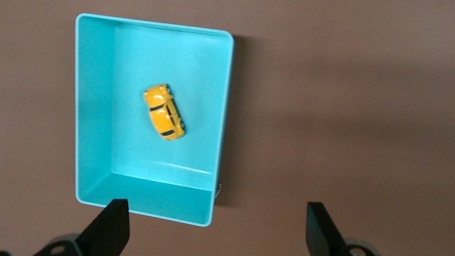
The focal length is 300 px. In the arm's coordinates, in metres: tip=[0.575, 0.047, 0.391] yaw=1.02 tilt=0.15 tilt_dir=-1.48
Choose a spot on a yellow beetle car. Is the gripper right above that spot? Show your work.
Yellow beetle car: at (165, 116)
Going straight down, the gripper lands at: (257, 101)
Gap right in the picture ≈ -0.162 m
Gap up in the picture ≈ -0.022 m
Picture right, in the arm's axes = (cos(yaw), sin(yaw)) = (cos(1.02), sin(1.02)) = (0.523, 0.852)
Picture up, in the arm's axes = (-sin(yaw), cos(yaw)) = (-0.852, 0.523)
Move = gap right * picture right + gap up * picture up = -0.162 * (0.523, 0.852) + (-0.022) * (-0.852, 0.523) = (-0.066, -0.150) m
Target = tip + move = (0.575, 0.047) + (-0.066, -0.150) = (0.509, -0.103) m
Length of the move = sqrt((-0.066)^2 + (-0.150)^2) = 0.164 m
Lined up (within 0.02 m)? 0.164 >= 0.02, so no
